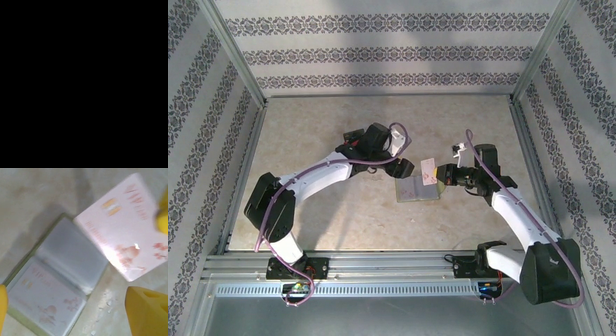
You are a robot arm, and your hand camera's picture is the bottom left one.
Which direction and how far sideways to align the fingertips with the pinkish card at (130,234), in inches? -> right: 2
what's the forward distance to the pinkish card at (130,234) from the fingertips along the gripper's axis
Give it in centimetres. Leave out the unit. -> 5
